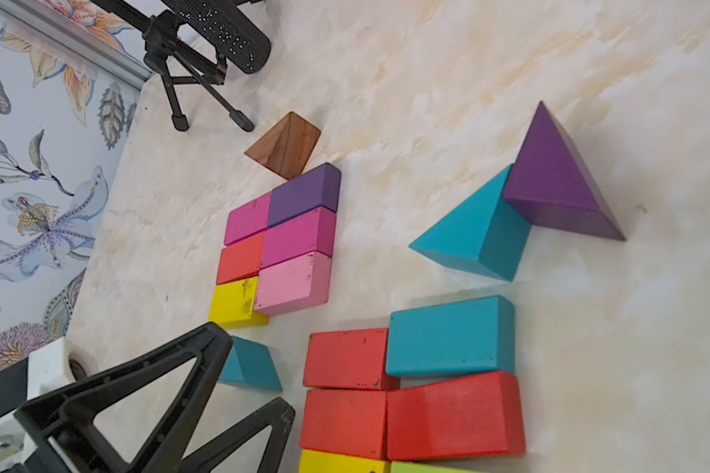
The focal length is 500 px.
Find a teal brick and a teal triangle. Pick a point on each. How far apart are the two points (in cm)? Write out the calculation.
Teal brick: at (449, 338), depth ≈ 22.2 cm
Teal triangle: at (474, 240), depth ≈ 20.9 cm
Offset across the image ≈ 4.0 cm
Depth offset = 22.2 - 20.9 = 1.3 cm
Straight-line distance = sqrt(offset across the image^2 + depth offset^2) = sqrt(4.0^2 + 1.3^2) = 4.2 cm
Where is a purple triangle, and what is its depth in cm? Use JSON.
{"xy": [553, 193], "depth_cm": 19.1}
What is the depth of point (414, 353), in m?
0.233
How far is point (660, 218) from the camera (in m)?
0.189
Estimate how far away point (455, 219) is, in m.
0.221
